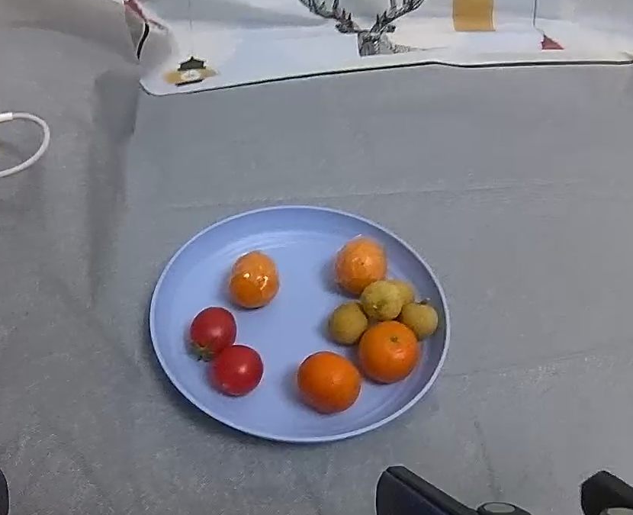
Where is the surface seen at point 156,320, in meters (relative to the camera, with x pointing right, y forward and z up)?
(-0.105, 0.363, -0.041)

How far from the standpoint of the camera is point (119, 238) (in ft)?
1.407

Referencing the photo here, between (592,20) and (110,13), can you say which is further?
(592,20)

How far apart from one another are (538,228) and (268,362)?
0.907 feet

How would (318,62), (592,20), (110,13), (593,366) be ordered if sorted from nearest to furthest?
(593,366), (110,13), (318,62), (592,20)

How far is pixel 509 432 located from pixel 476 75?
1.492ft

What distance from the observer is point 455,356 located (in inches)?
15.20

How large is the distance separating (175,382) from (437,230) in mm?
259

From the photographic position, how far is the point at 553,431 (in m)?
0.348

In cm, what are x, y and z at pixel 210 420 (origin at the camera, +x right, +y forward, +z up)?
(-6.4, 33.4, -10.0)

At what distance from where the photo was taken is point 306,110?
59.6cm

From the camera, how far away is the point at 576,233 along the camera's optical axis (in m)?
0.483

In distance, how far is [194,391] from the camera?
13.43 inches

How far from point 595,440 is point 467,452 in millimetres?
98

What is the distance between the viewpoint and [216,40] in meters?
0.693

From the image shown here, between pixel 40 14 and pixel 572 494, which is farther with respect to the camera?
pixel 40 14

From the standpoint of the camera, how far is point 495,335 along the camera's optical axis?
0.401 m

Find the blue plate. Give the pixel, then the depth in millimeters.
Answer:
[181, 275], 400 millimeters
